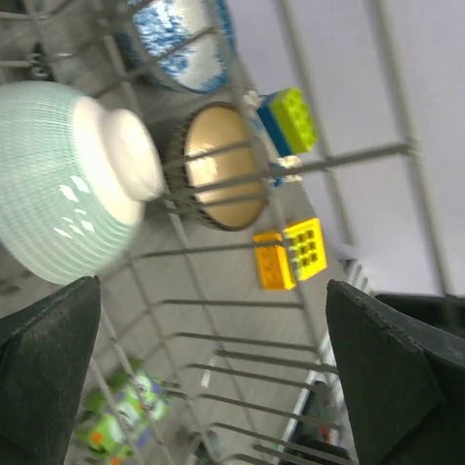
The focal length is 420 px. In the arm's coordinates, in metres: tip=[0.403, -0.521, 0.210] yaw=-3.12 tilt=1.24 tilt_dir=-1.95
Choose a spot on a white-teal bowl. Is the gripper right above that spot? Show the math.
White-teal bowl: at (60, 157)
Going straight down, the gripper lands at: (4, 298)
Gap right in the picture ~ -0.028 m (as if seen from straight overhead; perspective puts the point's pixel right of the landing spot)
Gap up in the picture ~ 0.058 m
Picture right, in the arm's axes = (cos(yaw), sin(yaw)) = (cos(-3.12), sin(-3.12)) = (-1.000, -0.022)
Picture up, in the arm's axes = (-sin(yaw), cos(yaw)) = (0.022, -1.000)
Move = gap right * picture right + gap up * picture up = -0.028 * (-1.000, -0.022) + 0.058 * (0.022, -1.000) = (0.029, -0.057) m
New position = tip + move = (0.403, -0.521) + (0.029, -0.057) = (0.432, -0.578) m
Length of the move = sqrt(0.029**2 + (-0.057)**2) = 0.064 m
Lined up (within 0.02 m)? 0.064 >= 0.02, so no
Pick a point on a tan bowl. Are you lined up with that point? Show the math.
Tan bowl: at (211, 130)
Going straight down, the gripper lands at: (4, 298)
Gap right in the picture ~ 0.138 m
Gap up in the picture ~ 0.146 m
Picture right, in the arm's axes = (cos(yaw), sin(yaw)) = (cos(-3.12), sin(-3.12)) = (-1.000, -0.022)
Picture up, in the arm's axes = (-sin(yaw), cos(yaw)) = (0.022, -1.000)
Move = gap right * picture right + gap up * picture up = 0.138 * (-1.000, -0.022) + 0.146 * (0.022, -1.000) = (-0.135, -0.149) m
New position = tip + move = (0.403, -0.521) + (-0.135, -0.149) = (0.268, -0.670) m
Length of the move = sqrt((-0.135)**2 + (-0.149)**2) = 0.201 m
Lined up (within 0.02 m)? 0.201 >= 0.02, so no
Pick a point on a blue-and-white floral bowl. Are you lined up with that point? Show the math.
Blue-and-white floral bowl: at (171, 19)
Going straight down, the gripper lands at: (4, 298)
Gap right in the picture ~ 0.109 m
Gap up in the picture ~ 0.251 m
Picture right, in the arm's axes = (cos(yaw), sin(yaw)) = (cos(-3.12), sin(-3.12)) = (-1.000, -0.022)
Picture up, in the arm's axes = (-sin(yaw), cos(yaw)) = (0.022, -1.000)
Move = gap right * picture right + gap up * picture up = 0.109 * (-1.000, -0.022) + 0.251 * (0.022, -1.000) = (-0.103, -0.253) m
New position = tip + move = (0.403, -0.521) + (-0.103, -0.253) = (0.300, -0.774) m
Length of the move = sqrt((-0.103)**2 + (-0.253)**2) = 0.273 m
Lined up (within 0.02 m)? 0.273 >= 0.02, so no
